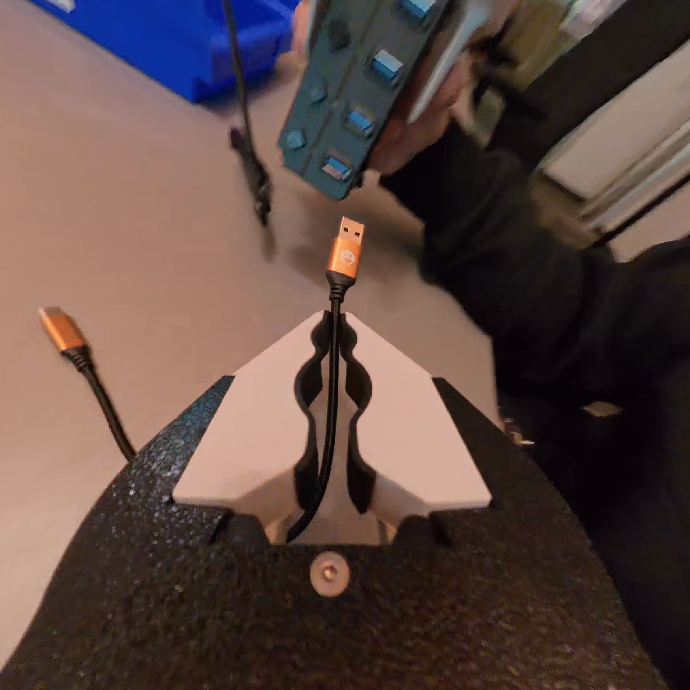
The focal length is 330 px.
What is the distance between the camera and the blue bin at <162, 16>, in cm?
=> 25.8 cm.
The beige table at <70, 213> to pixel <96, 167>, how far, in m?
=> 0.050 m.
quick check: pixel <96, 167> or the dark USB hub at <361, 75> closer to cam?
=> The dark USB hub at <361, 75>.
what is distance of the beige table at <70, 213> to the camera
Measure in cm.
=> 19.7 cm.
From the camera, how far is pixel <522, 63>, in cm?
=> 384.8 cm.
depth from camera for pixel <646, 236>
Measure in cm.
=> 266.3 cm.
